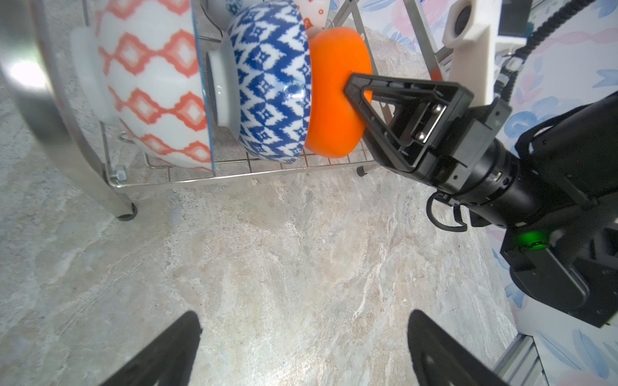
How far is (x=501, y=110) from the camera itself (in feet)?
0.47

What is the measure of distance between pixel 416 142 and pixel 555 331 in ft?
2.28

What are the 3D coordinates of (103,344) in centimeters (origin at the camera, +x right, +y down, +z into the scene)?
(-15.3, 10.5, 16.4)

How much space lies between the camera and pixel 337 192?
323 mm

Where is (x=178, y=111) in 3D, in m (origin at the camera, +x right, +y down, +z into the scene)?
(-0.062, -0.039, 0.106)

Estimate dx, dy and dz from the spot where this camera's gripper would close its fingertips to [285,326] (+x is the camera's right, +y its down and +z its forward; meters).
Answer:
(-0.020, 0.083, 0.142)

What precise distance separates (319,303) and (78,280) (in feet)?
0.74

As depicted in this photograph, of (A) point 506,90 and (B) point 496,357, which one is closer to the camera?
(A) point 506,90

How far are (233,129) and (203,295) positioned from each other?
0.483 feet

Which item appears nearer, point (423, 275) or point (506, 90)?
point (506, 90)

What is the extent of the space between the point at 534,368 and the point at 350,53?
775 mm

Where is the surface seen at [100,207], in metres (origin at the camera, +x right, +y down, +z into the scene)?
(-0.171, 0.009, 0.182)

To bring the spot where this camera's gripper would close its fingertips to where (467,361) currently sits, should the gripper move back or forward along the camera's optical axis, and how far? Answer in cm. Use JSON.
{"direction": "back", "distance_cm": 3.0}

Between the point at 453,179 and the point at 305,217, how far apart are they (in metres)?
0.17

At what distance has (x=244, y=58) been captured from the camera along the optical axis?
0.13 m

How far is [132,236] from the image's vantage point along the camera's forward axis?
0.617 feet

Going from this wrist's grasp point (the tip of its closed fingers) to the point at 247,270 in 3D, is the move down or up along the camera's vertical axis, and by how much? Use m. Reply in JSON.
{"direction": "down", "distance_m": 0.023}

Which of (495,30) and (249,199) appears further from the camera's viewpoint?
(249,199)

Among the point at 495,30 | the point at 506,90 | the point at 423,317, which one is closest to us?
the point at 423,317

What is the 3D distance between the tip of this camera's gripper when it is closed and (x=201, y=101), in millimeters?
107

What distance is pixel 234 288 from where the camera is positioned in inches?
8.66

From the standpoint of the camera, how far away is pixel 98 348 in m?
0.16

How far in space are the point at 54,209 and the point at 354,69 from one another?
0.26m

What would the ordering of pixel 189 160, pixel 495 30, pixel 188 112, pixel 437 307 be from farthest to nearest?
1. pixel 437 307
2. pixel 495 30
3. pixel 189 160
4. pixel 188 112

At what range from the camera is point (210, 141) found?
0.12m

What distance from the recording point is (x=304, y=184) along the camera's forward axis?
295mm

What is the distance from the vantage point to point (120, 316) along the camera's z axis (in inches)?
6.79
